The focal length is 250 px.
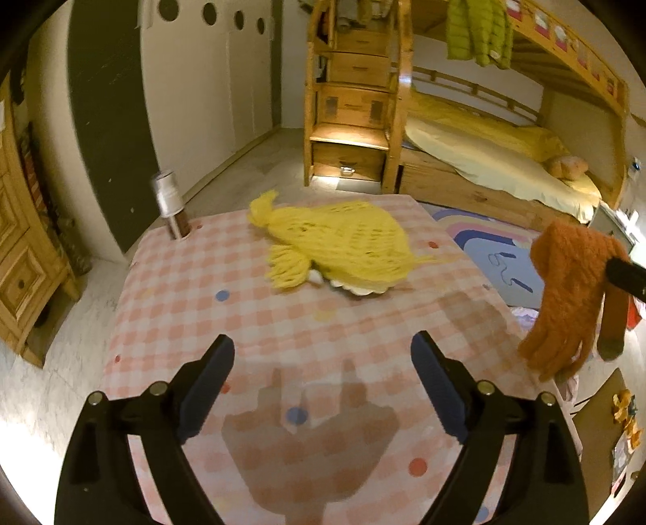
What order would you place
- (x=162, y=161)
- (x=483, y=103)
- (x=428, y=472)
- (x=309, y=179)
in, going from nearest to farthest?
(x=428, y=472) → (x=162, y=161) → (x=309, y=179) → (x=483, y=103)

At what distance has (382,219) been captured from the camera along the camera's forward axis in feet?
0.81

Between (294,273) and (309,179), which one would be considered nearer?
(294,273)

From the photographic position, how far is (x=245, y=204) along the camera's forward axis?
118.3 cm

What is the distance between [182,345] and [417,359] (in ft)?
0.63

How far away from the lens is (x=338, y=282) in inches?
9.17

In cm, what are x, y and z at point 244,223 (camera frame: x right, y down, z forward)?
(-10.6, -5.4, 32.4)

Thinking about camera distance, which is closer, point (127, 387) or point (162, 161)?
point (127, 387)

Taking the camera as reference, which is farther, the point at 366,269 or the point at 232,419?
the point at 366,269

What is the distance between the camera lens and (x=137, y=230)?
85.5 centimetres

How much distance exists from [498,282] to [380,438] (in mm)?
975

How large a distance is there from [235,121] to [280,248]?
5.490ft

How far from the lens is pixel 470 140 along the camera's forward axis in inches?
47.87

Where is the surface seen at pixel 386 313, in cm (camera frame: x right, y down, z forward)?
(5.9, 4.7, 22.3)

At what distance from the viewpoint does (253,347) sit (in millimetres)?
193

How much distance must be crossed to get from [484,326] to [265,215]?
0.857 feet

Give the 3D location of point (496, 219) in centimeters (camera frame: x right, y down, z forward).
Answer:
(101.4, -26.5, 119.4)

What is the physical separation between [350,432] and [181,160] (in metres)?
1.35

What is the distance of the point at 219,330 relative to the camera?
203 mm

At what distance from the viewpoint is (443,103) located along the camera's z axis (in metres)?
1.76

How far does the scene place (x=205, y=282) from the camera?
0.24m

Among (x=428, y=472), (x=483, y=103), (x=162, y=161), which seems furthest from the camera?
(x=483, y=103)

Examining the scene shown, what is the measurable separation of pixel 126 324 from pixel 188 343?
89 millimetres
